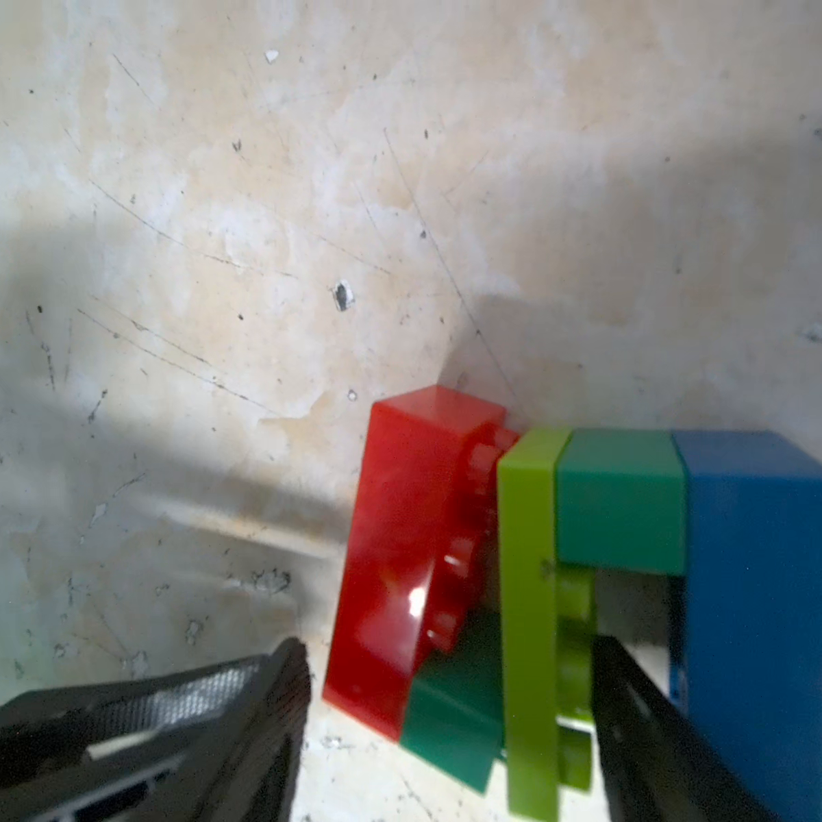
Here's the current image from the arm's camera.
left or right: which way does the red brick at x=397, y=555 go to reach the blue brick at x=767, y=605?
[A] left
[B] right
-> B
Relative position in the image: is the dark-green brick at x=621, y=499 right or left of the red brick at x=397, y=555?
[A] right
[B] left
-> A
if the lime-green brick at x=529, y=605 stays where it is, does the gripper have to go left to line up with it?
[A] Yes
[B] No
-> B
